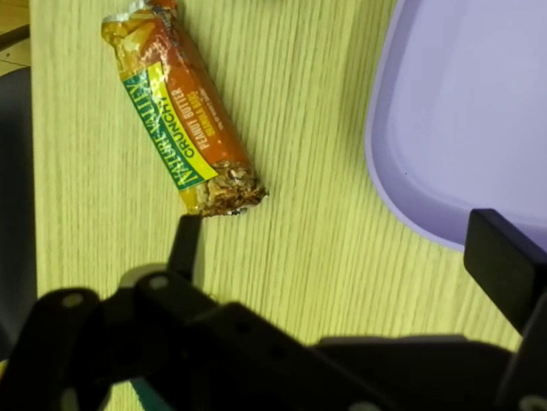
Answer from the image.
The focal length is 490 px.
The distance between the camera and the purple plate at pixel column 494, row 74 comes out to 25 cm.
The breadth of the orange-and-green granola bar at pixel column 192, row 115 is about 4 cm.
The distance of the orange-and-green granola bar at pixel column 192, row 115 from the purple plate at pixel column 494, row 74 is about 16 cm.
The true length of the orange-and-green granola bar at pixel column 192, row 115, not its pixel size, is 12 cm.
